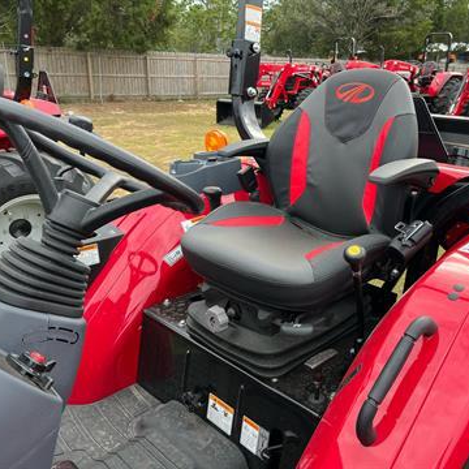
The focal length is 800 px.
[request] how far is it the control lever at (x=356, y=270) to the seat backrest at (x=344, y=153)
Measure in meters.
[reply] Around 0.56 metres
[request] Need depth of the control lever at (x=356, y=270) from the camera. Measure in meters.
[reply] Around 1.66 metres
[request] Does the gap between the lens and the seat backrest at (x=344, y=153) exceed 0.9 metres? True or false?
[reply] True
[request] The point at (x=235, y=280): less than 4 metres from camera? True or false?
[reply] True
